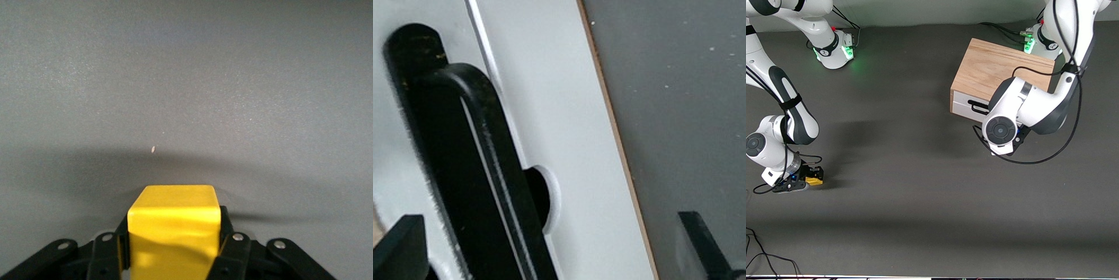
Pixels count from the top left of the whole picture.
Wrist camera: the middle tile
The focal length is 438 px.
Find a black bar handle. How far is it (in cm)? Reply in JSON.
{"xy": [470, 150], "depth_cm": 17.6}
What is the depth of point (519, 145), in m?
0.219
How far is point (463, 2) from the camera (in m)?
0.204
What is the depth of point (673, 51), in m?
0.290
